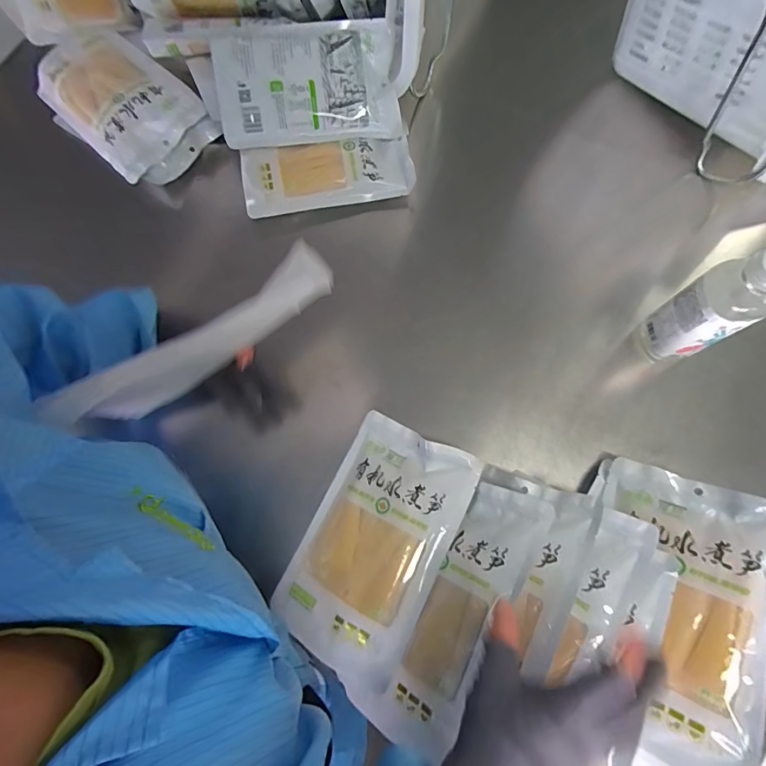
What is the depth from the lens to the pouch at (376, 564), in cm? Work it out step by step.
Edges: (422, 437), (320, 661)
True size parallel to the image plane ~ 26.9 cm
Size in the image = sqrt((422 - 320)**2 + (661 - 437)**2) = 246 px
Focal length ~ 430 px
Distance from the camera = focal length * true size / size in the image = 430 * 26.9 / 246 = 47.0 cm
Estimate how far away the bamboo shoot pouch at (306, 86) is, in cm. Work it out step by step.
Edges: (216, 92), (390, 80)
True size parallel to the image plane ~ 24.5 cm
Size in the image = sqrt((390 - 216)**2 + (92 - 80)**2) = 174 px
Distance from the camera = focal length * true size / size in the image = 430 * 24.5 / 174 = 60.5 cm
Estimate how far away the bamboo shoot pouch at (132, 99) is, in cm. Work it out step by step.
Edges: (56, 45), (169, 154)
True size parallel to the image plane ~ 23.4 cm
Size in the image = sqrt((169 - 56)**2 + (154 - 45)**2) = 157 px
Distance from the camera = focal length * true size / size in the image = 430 * 23.4 / 157 = 64.1 cm
